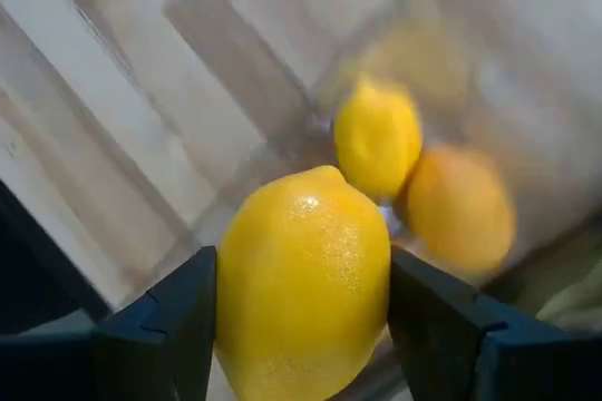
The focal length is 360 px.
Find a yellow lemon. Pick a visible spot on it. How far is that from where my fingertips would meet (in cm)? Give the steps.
Where the fingertips would meet: pixel (309, 263), depth ≈ 10.9 cm
Yellow lemon: pixel (377, 134), depth ≈ 21.1 cm
Ahead = object depth - fingertip depth = 21.1 - 10.9 = 10.2 cm
Right of the fingertips ≈ 5.0 cm
Down from the fingertips ≈ -5.8 cm
Straight-line distance = sqrt(ahead^2 + right^2 + down^2) = sqrt(10.2^2 + 5.0^2 + (-5.8)^2) = 12.8 cm
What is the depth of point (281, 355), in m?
0.085
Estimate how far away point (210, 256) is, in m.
0.095
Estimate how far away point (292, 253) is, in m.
0.084
